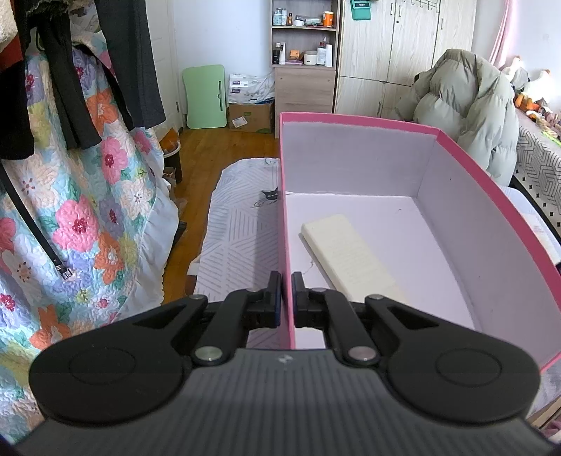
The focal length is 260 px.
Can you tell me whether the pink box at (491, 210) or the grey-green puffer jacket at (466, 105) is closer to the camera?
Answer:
the pink box
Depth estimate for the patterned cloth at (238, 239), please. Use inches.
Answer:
10.8 inches
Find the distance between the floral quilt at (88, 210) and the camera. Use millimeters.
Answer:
567 millimeters
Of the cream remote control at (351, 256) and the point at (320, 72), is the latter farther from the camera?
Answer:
yes
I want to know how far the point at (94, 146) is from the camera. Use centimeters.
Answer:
66.8 centimeters
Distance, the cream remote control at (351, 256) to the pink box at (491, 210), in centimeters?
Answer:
15.2 centimeters
